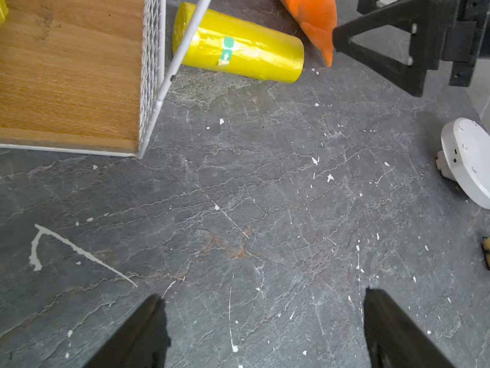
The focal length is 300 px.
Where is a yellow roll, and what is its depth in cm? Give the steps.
Location: (237, 47)
Opposite edges: (239, 74), (255, 24)
Span in pixels = sqrt((255 - 239)^2 + (74 - 24)^2) = 52 px
Actual span: about 5.0 cm
Distance = focal length * actual span / span in pixels = 300 * 5.0 / 52 = 28.8 cm
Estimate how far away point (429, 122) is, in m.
0.507
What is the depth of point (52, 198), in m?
0.187
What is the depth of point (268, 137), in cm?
30.2
